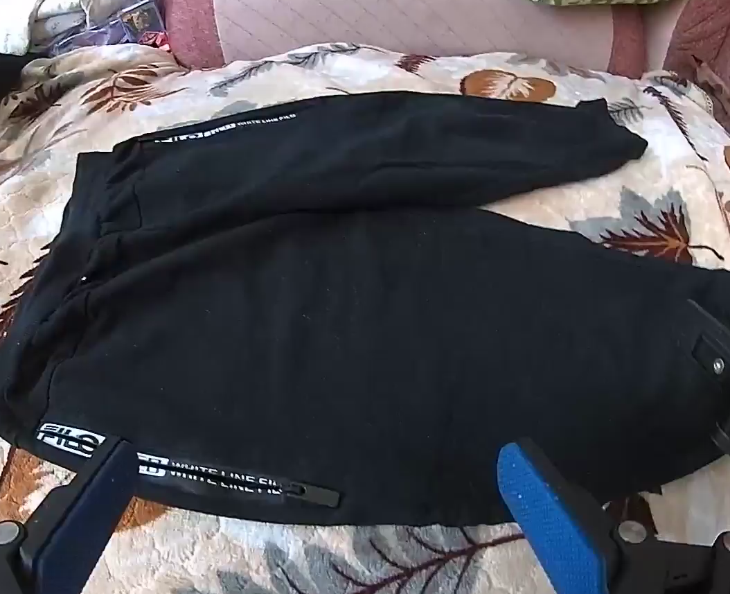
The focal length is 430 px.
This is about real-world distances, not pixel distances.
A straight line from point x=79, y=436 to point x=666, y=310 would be 35.3 centimeters long.
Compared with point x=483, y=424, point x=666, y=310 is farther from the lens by 4.6 centimeters.
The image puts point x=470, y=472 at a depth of 17.4 centimeters.
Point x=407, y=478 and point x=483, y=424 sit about 4.5 centimeters from each other.
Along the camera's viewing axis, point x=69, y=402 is 17.6 centimeters out.
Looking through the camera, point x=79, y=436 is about 16.3 centimeters away.
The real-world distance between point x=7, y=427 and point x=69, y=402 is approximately 4.1 centimeters.
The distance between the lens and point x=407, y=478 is 17.2 centimeters.
